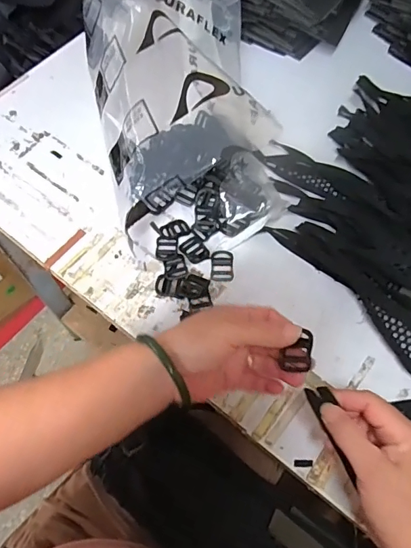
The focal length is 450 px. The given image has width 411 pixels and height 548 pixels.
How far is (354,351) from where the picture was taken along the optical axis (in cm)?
49.8

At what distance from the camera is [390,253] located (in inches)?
20.42

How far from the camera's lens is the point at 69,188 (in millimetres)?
582

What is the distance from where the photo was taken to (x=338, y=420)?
0.369 m

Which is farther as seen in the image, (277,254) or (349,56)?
(349,56)

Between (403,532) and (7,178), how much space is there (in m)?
0.567

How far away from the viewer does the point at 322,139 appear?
2.029 feet

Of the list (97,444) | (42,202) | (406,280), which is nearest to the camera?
(97,444)

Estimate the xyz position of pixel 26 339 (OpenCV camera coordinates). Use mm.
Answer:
(-492, 181, 1236)

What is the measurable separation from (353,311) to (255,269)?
119mm

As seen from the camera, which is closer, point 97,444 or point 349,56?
point 97,444

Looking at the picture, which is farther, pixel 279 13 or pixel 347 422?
pixel 279 13

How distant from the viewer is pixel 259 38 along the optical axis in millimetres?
685

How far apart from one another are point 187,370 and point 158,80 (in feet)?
1.292

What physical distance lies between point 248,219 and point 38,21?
0.626 m

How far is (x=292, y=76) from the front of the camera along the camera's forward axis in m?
0.672

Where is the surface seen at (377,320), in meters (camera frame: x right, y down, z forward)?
(0.179, 0.048, 0.478)

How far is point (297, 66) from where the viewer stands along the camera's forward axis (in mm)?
684

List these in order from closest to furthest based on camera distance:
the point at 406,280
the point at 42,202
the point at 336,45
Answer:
the point at 406,280 < the point at 42,202 < the point at 336,45

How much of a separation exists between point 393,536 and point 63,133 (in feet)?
1.942

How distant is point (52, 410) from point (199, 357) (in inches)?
4.58

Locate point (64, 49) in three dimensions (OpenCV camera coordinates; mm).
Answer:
(-218, -347, 682)

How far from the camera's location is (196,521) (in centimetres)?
55.2
